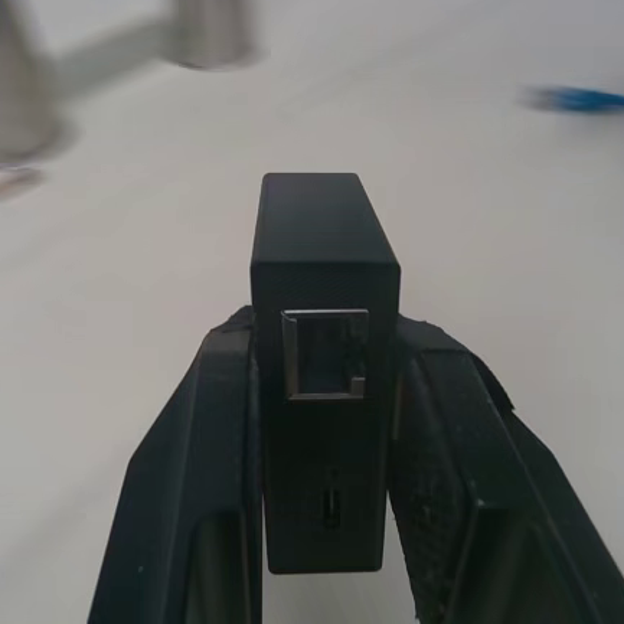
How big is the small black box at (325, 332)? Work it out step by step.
Real size ≈ 6.7 cm
Edge pixels: (325, 175), (325, 571)
Size in pixels = 571 - 175 = 396 px
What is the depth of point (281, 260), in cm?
7.3
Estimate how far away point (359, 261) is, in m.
0.07
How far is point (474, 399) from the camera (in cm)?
6.7
